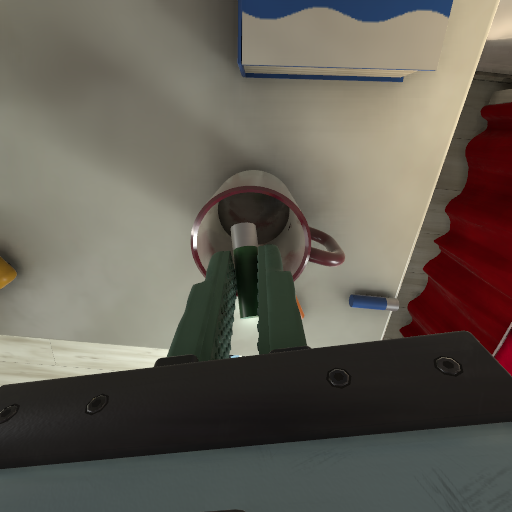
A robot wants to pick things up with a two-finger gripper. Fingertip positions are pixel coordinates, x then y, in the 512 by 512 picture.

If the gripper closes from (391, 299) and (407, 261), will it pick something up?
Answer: No

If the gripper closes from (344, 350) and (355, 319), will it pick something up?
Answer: No

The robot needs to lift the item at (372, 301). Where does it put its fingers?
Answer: [[368, 314], [376, 286]]

